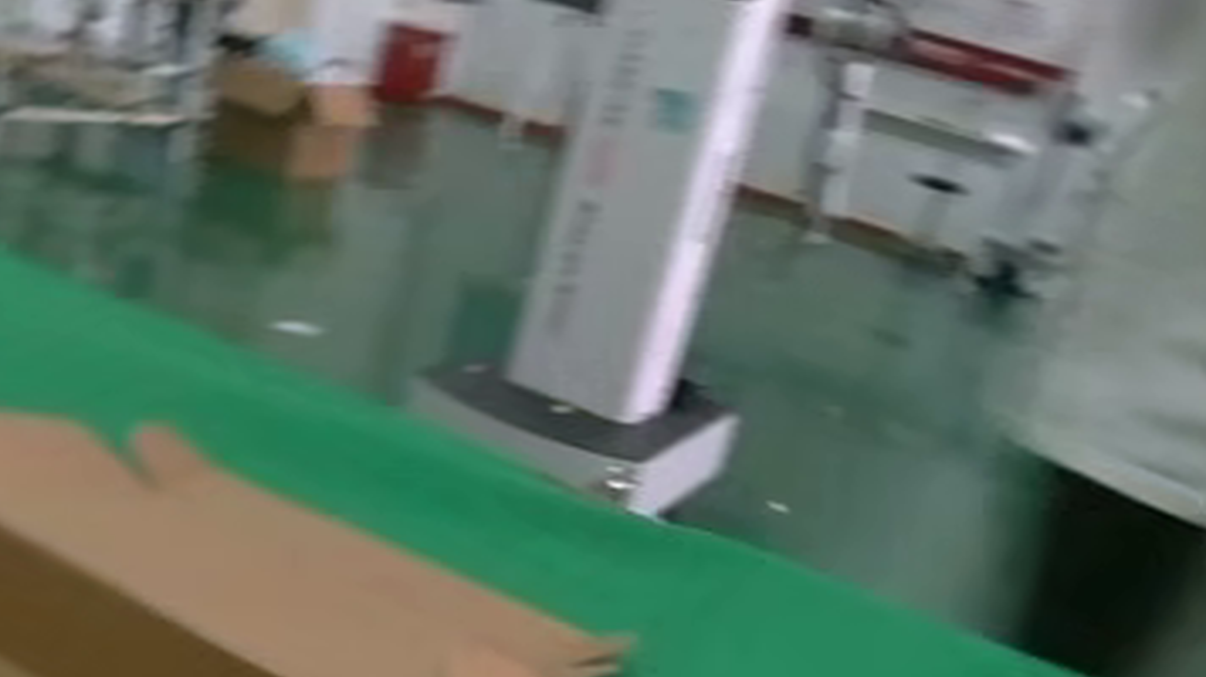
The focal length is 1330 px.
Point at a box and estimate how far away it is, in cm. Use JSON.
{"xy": [282, 123], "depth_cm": 558.2}
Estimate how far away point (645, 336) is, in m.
2.616
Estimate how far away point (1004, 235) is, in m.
6.410
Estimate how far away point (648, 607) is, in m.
0.718
